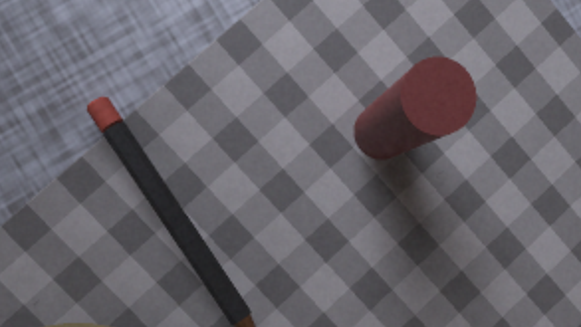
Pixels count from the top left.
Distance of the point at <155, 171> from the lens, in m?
0.252 metres from the camera.
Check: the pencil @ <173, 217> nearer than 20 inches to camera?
yes
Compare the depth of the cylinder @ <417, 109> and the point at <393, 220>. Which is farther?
The point at <393, 220> is the farther one.
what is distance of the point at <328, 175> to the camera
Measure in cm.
Depth: 26.2 centimetres.
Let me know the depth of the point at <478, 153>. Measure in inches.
Roughly 10.5 inches.
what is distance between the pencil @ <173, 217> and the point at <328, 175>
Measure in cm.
About 6.3 centimetres apart.
